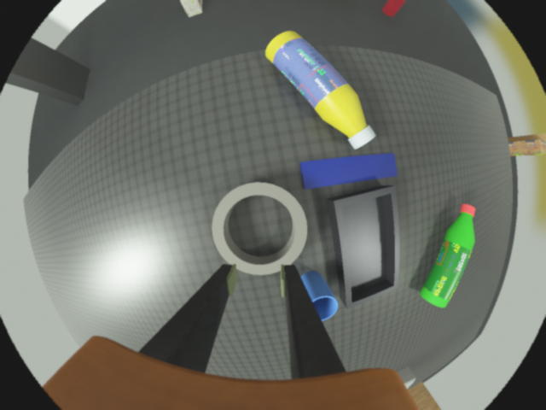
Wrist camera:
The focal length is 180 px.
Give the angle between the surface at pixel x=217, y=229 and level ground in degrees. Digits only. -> 0
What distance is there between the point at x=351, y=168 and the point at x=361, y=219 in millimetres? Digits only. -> 62
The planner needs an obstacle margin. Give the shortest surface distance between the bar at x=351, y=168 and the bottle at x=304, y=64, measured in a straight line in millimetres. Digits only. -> 12
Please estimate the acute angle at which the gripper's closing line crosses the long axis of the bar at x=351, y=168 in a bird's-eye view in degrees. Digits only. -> 8
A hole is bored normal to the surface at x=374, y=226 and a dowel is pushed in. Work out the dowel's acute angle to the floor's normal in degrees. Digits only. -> 0
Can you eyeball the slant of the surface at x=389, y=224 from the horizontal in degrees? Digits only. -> 88
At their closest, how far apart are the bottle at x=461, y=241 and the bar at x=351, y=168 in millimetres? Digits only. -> 145
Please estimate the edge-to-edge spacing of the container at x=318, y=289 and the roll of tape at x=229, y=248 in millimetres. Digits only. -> 31
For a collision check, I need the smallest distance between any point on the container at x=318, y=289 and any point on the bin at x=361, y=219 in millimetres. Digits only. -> 20
